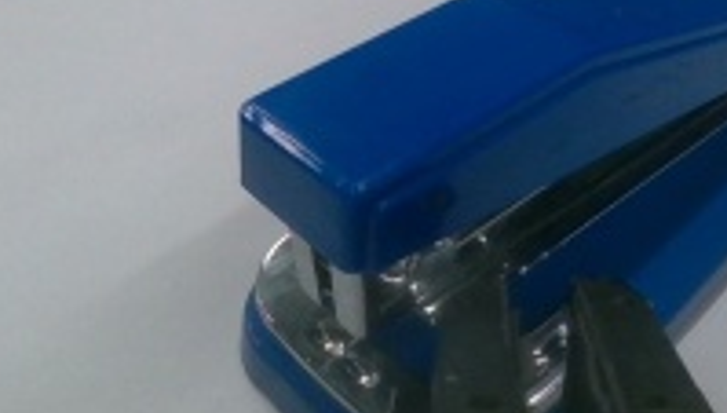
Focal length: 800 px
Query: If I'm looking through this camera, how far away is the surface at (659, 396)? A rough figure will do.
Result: It's about 3 inches away.
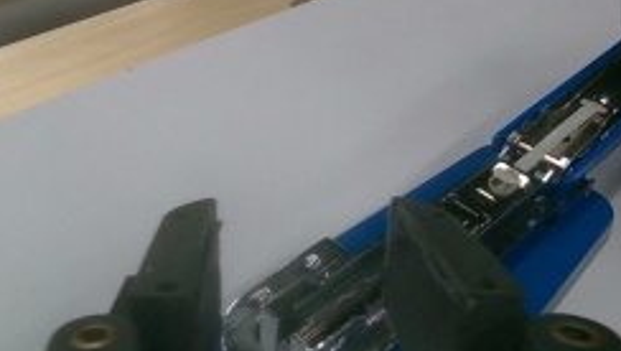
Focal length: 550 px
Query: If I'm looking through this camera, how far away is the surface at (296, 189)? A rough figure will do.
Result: It's about 8 inches away.
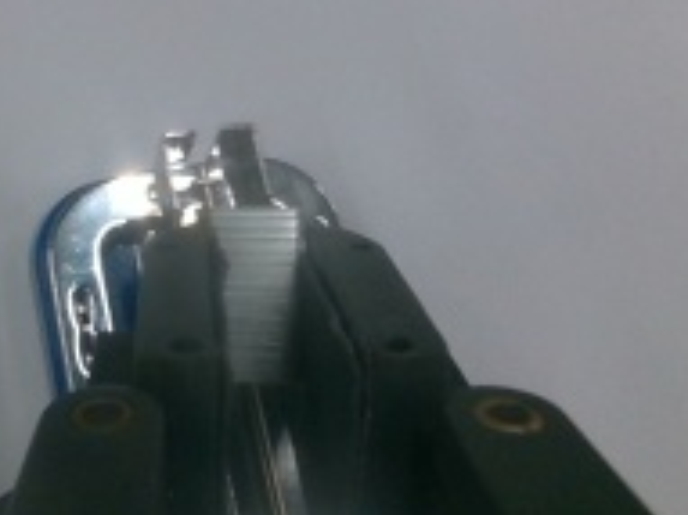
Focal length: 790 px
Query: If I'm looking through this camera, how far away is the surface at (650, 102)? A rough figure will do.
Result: It's about 8 inches away.
